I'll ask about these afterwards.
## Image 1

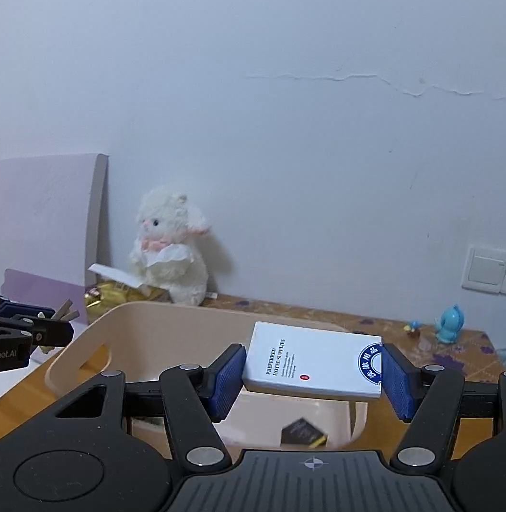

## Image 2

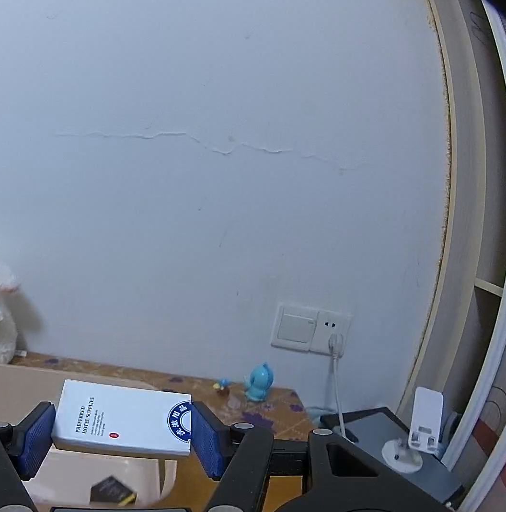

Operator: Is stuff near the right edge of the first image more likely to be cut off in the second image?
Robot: No.
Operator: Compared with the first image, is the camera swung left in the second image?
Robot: No.
